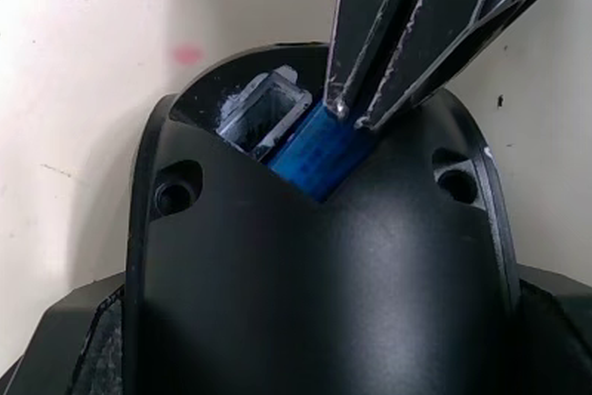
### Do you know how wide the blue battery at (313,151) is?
12 millimeters.

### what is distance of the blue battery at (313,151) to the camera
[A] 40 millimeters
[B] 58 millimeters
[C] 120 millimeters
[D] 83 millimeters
D

